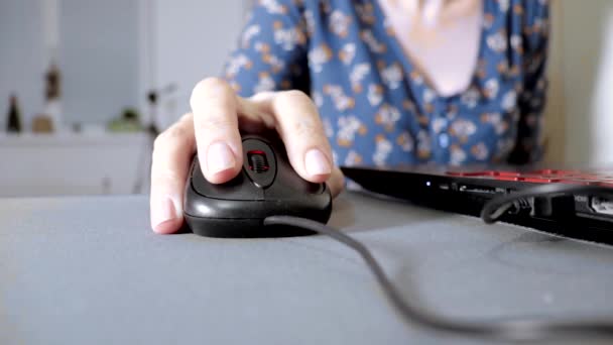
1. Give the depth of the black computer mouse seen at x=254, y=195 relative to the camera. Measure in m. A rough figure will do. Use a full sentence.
Looking through the camera, the black computer mouse seen at x=254, y=195 is about 0.33 m away.
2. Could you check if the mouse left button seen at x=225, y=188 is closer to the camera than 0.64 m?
Yep
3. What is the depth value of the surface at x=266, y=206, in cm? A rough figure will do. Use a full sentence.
The range from the camera to the surface at x=266, y=206 is 33 cm.
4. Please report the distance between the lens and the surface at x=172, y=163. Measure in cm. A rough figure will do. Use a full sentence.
From the lens, the surface at x=172, y=163 is about 37 cm away.
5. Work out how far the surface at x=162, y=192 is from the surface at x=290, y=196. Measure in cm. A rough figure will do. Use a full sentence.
The surface at x=290, y=196 lies at a distance from the surface at x=162, y=192 of about 6 cm.
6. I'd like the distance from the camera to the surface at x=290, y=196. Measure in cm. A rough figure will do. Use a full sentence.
From where the picture was taken, the surface at x=290, y=196 is about 34 cm away.
